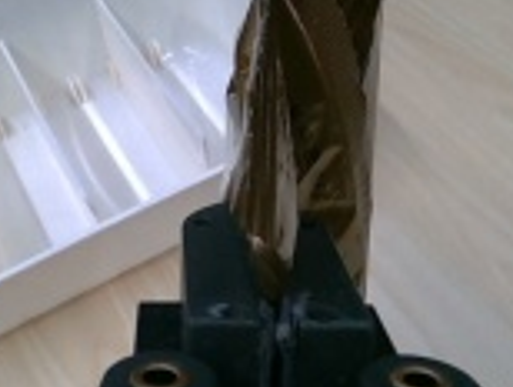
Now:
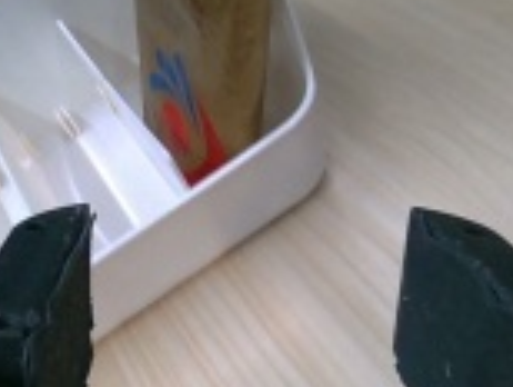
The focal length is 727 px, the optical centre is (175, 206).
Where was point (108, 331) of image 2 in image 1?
[109, 280]
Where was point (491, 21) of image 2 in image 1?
[450, 73]
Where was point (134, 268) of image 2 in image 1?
[150, 230]
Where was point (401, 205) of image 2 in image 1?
hidden
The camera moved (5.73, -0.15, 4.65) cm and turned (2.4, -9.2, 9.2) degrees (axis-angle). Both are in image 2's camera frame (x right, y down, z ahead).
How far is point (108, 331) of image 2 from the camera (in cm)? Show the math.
Same point in image 1: (109, 280)
Lens distortion: small
Corrected for the turn = (109, 280) rotated by (-2.4, 9.2, -9.2) degrees = (241, 311)
Disparity in x = 241 - 108 = 133 px
Pixels from centre = 241 - 175 = 66 px
Depth = (focal length * move right - pixels from centre * move ahead) / disparity = (727 * 5.73 - 66 * 4.65) / 133 = (4165.71 - 306.9) / 133 = 3858.81 / 133 = 29.0 cm
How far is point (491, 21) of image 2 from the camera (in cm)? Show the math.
Same point in image 1: (450, 73)
Lens distortion: small
Corrected for the turn = (450, 73) rotated by (-2.4, 9.2, -9.2) degrees = (565, 41)
Disparity in x = 565 - 491 = 74 px
Pixels from centre = 565 - 175 = 390 px
Depth = (focal length * move right - pixels from centre * move ahead) / disparity = (727 * 5.73 - 390 * 4.65) / 74 = (4165.71 - 1813.5) / 74 = 2352.21 / 74 = 31.8 cm
